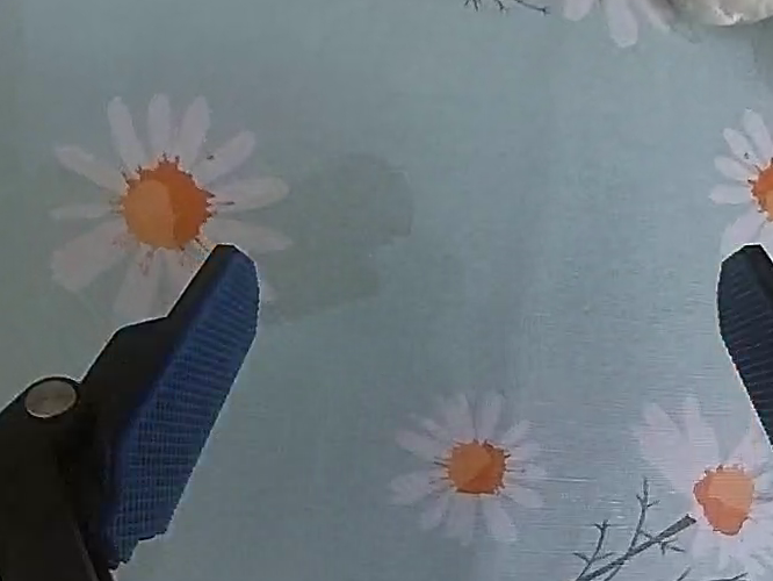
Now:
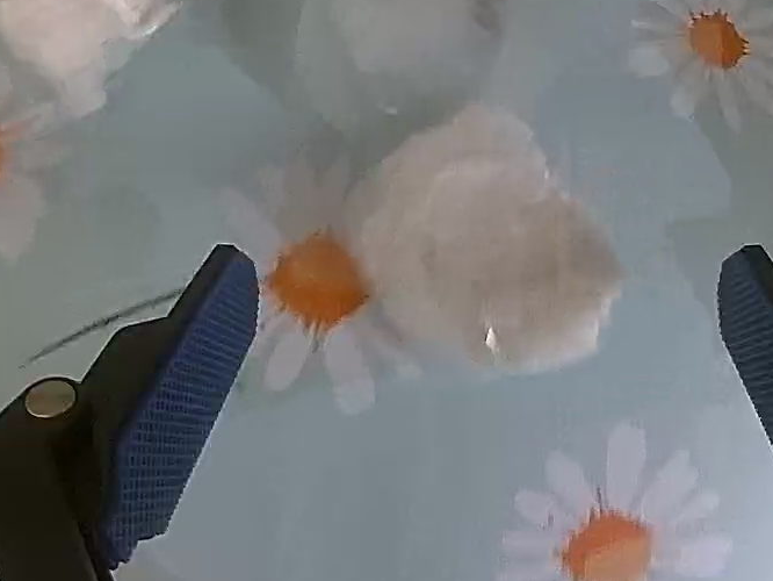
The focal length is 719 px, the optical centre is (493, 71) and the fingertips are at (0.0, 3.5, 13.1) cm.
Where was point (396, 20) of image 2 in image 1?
out of view
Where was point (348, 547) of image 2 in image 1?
[611, 141]
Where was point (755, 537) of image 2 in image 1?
out of view
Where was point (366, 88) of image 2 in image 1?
out of view
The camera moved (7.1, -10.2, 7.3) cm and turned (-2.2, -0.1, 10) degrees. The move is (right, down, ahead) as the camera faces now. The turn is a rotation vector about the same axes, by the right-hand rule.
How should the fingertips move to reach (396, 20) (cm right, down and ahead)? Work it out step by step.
Match in image 1: out of view, so can't triangulate
Estimated depth ≈ 15.1 cm
Right of the camera = (x - centre x) * depth / focal length = (396 - 493) * 15.1 / 719 = -2.0 cm
Down from the camera = (y - centre y) * depth / focal length = (20 - 71) * 15.1 / 719 = -1.1 cm
From the fingertips = (right, down, depth) - fingertips = (-2.0, -1.1, 15.1) - (0.0, 3.5, 13.1) = (-2.0, -4.6, 2.0) cm
Would the fingertips close on that exact spot? no
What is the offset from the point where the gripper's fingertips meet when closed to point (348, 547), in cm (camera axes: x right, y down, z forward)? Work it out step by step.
Match in image 1: (611, 141)
Lens distortion: too large to triangulate
Estimated depth ≈ 13.6 cm
Right of the camera ≈ -3.3 cm
Down from the camera ≈ 10.9 cm
From the fingertips = (right, down, depth) - fingertips = (-3.3, 10.9, 13.6) - (0.0, 3.5, 13.1) = (-3.3, 7.4, 0.5) cm
Would the fingertips close on that exact spot? no
